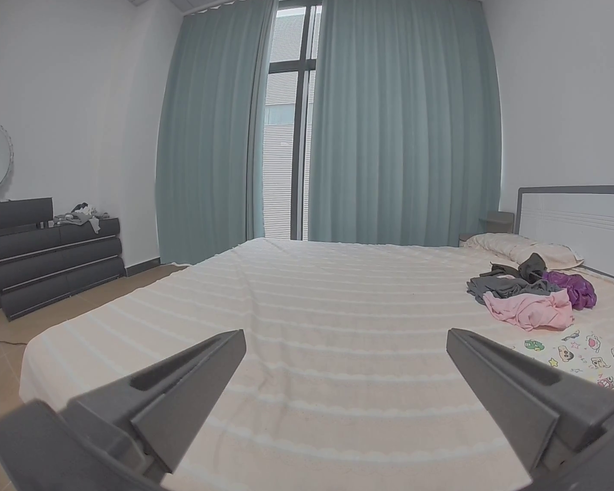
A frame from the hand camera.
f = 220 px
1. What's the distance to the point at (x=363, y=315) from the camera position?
Approx. 57.1 centimetres.
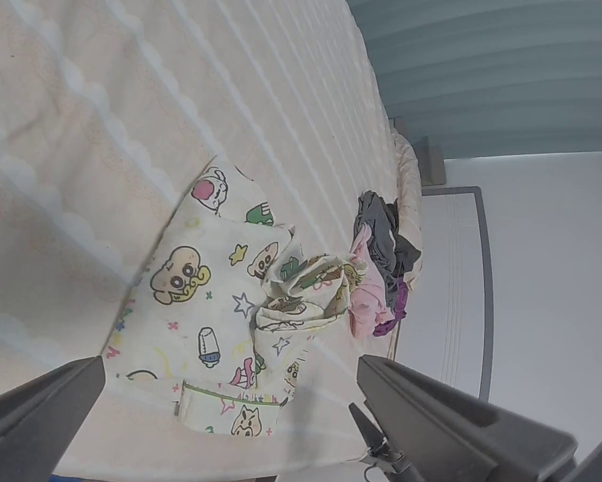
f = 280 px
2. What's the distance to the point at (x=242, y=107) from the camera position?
Approx. 29.8 centimetres.
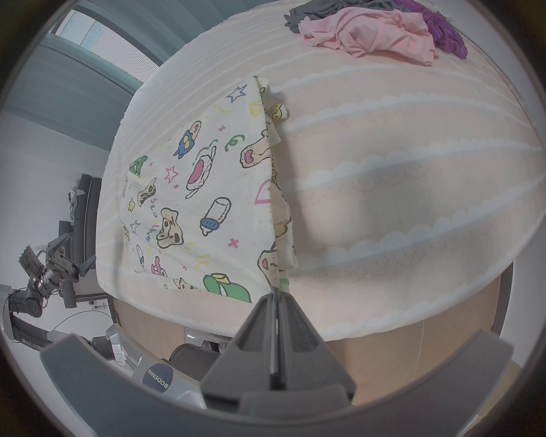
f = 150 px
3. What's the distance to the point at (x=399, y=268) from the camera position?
Approx. 10.2 centimetres.
